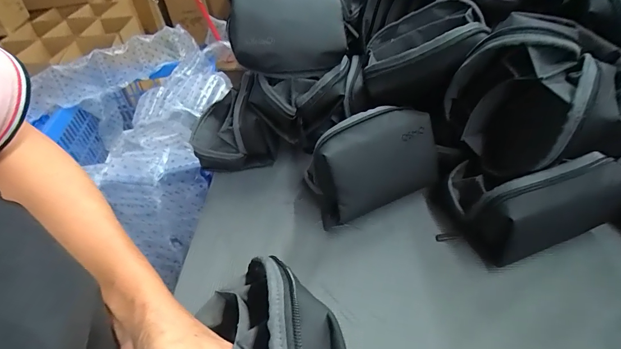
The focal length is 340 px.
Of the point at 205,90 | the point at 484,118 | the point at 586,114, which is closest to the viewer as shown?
the point at 586,114

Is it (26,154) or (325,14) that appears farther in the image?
(325,14)

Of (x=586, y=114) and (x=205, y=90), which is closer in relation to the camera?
(x=586, y=114)

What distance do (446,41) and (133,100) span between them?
2055 millimetres

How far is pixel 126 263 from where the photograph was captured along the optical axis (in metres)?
0.249

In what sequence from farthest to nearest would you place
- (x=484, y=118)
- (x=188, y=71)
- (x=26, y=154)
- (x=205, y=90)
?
(x=188, y=71)
(x=205, y=90)
(x=484, y=118)
(x=26, y=154)

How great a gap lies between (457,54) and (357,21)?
0.916ft

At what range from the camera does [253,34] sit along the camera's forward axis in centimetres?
45.9

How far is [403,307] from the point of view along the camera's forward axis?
0.395m

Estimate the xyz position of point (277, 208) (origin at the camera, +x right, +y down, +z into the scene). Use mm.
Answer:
(-50, 51, 520)

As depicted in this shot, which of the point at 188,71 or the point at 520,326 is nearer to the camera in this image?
the point at 520,326

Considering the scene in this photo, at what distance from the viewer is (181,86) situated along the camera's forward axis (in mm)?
1507

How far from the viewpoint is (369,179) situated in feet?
1.381

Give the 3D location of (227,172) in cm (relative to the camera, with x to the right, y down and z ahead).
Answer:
(-14.0, -0.4, 57.7)

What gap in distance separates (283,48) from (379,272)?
32.5cm

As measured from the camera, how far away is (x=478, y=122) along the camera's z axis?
434mm

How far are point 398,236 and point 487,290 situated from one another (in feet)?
0.382

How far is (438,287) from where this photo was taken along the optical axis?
406 mm

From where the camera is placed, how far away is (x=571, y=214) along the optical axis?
0.377 metres

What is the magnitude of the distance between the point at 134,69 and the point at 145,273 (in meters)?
1.878

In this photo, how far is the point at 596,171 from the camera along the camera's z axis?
1.181 ft

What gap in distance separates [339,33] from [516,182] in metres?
0.290

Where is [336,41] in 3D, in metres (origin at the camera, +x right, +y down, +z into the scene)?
(0.036, -0.185, 0.469)
